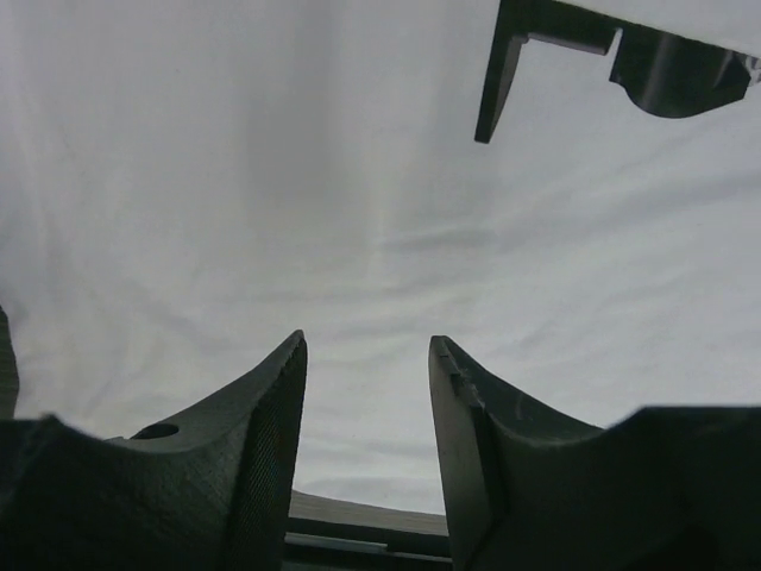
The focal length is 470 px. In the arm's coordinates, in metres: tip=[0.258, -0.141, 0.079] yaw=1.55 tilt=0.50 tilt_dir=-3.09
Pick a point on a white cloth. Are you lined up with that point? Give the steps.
White cloth: pixel (233, 173)
Where the gripper would land: (378, 274)
Gap right in the image ~ -0.062 m
Gap up in the image ~ 0.045 m
Image right, in the arm's axes = (cos(yaw), sin(yaw)) = (cos(1.55), sin(1.55)) = (0.021, 1.000)
Image up, in the arm's axes = (-sin(yaw), cos(yaw)) = (-1.000, 0.021)
Move = gap right * image right + gap up * image up = -0.062 * (0.021, 1.000) + 0.045 * (-1.000, 0.021) = (-0.046, -0.061) m
New position = tip + move = (0.258, -0.141) + (-0.046, -0.061) = (0.212, -0.202) m
Length of the move = sqrt((-0.046)**2 + (-0.061)**2) = 0.076 m
Lined up (within 0.02 m)? 0.076 >= 0.02, so no
